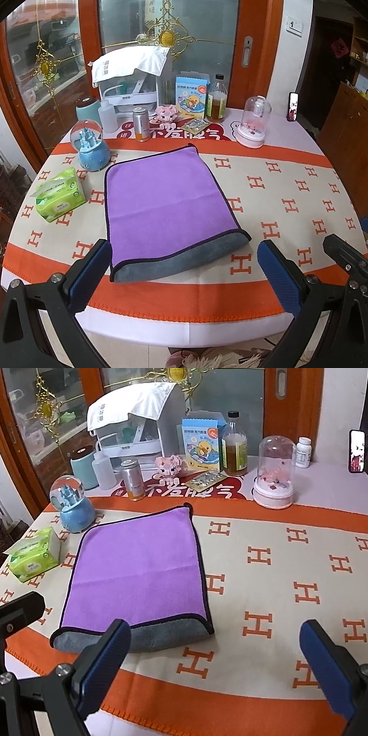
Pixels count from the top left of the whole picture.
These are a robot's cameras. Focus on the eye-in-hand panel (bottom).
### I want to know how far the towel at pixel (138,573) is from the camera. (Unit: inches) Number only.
17.8

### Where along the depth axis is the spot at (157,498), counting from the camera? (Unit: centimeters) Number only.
63.8

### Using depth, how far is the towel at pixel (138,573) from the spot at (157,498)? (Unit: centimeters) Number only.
26.9

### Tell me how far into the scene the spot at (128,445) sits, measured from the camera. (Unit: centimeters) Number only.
69.7

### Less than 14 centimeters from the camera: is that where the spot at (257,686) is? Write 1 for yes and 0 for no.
0

